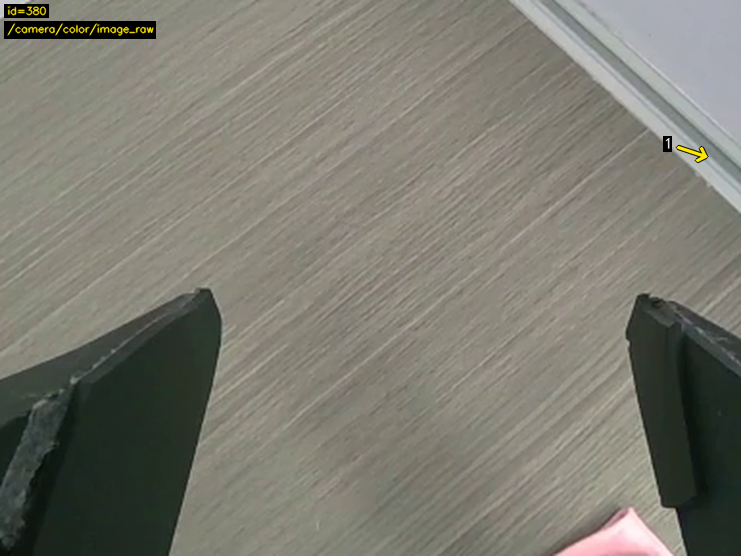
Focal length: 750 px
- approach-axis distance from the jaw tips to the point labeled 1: 208 millimetres.
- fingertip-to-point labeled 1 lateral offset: 145 millimetres right.
